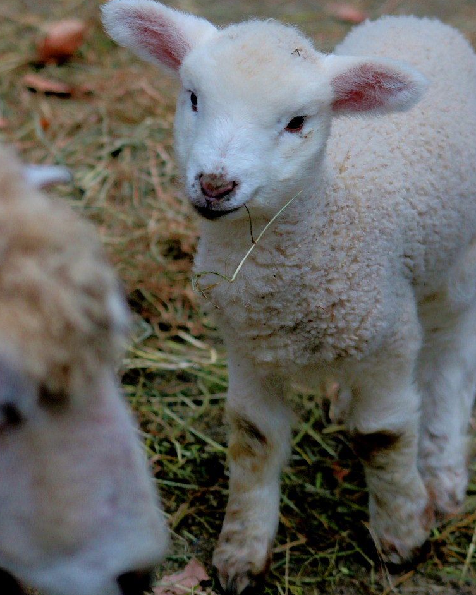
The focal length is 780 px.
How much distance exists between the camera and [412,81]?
220 centimetres

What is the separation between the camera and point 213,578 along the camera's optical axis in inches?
106

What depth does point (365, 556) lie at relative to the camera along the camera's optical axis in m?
2.83

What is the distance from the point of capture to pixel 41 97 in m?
4.66

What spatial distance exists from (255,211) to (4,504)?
1.14m

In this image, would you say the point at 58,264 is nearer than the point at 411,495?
Yes

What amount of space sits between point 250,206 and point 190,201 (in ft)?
0.55

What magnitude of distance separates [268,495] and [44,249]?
5.51ft

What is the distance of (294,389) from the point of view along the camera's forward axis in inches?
135

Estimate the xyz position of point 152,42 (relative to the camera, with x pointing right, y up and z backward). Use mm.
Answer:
(-268, 802, -2451)

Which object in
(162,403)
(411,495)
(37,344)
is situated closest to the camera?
(37,344)

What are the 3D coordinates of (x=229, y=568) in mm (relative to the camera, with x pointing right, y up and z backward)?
(-30, -906, -2634)

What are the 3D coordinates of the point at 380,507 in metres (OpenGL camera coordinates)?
(0.51, -0.75, -2.80)

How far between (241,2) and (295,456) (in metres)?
3.84

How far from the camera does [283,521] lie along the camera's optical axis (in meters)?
2.90

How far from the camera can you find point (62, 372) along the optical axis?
4.11 ft

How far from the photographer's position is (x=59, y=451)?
4.33 ft

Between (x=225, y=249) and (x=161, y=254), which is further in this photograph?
(x=161, y=254)

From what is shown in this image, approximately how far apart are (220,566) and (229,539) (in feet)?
0.30

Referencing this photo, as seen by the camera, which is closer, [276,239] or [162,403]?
[276,239]

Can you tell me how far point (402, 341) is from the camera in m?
2.44

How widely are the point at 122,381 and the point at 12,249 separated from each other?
2.23 metres

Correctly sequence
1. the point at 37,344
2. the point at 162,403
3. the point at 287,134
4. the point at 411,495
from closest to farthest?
the point at 37,344 < the point at 287,134 < the point at 411,495 < the point at 162,403
